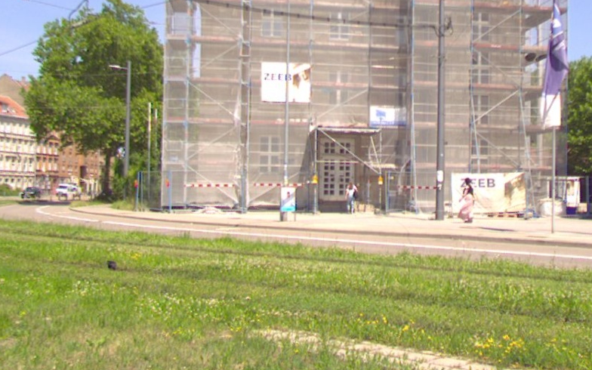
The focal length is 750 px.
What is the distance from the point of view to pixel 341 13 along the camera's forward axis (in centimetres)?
3884

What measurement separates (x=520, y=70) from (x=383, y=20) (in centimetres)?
772

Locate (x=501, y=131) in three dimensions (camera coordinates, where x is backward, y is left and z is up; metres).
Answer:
(-37.54, -10.44, 2.68)

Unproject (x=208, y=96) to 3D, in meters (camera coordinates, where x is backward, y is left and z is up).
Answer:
(-39.13, 4.48, 4.46)

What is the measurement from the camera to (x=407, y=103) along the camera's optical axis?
1490 inches

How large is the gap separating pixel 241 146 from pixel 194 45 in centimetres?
545

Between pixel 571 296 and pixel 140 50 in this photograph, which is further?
pixel 140 50

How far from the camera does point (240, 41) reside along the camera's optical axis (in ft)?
124

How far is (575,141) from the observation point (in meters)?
60.6

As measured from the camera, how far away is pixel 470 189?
89.2 ft

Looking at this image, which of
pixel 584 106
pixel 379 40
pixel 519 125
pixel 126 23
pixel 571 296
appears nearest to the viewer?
pixel 571 296

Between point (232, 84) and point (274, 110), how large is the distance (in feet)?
9.41

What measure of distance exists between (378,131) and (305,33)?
25.2 feet

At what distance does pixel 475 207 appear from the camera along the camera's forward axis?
27345 mm

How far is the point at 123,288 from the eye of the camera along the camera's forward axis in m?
9.91

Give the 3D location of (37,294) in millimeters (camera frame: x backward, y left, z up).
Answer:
(-9229, 3035, -1261)

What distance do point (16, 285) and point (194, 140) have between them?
27496 mm

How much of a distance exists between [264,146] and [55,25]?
34.8 metres

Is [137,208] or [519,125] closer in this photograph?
[519,125]

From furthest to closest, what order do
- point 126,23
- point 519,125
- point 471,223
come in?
point 126,23 → point 519,125 → point 471,223

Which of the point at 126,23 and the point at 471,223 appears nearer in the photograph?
the point at 471,223

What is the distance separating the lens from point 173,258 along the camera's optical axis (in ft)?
48.3

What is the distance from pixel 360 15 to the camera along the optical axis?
39.2m
